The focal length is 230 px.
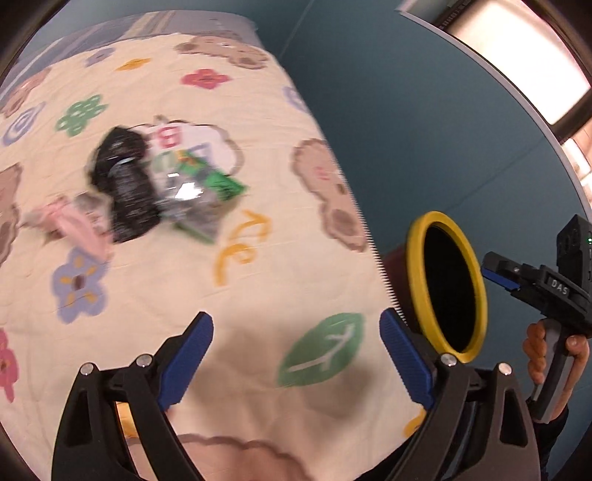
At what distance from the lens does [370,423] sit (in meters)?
0.175

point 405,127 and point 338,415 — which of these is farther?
point 405,127

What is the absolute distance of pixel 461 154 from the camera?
43.0 cm

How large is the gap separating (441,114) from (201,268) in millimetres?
679

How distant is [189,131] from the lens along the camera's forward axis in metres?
0.240

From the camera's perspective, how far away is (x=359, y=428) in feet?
0.558

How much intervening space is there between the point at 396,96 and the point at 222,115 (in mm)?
608

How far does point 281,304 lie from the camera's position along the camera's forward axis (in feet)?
0.676

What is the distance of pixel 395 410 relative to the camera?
0.186m

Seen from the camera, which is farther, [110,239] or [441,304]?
[441,304]

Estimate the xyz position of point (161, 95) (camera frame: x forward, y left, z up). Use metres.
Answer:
(0.244, 0.210, 0.243)

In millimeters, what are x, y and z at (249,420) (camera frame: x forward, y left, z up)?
(150, 39, -143)

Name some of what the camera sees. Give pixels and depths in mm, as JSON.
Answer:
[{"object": "quilt", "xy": [259, 296], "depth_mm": 202}, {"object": "wrapper", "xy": [191, 194], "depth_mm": 181}]

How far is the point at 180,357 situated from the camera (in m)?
0.074

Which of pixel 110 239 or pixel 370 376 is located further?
pixel 370 376

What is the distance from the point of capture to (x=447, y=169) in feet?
1.576

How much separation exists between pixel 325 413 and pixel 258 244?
0.177m

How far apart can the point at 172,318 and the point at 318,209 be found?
0.196 m
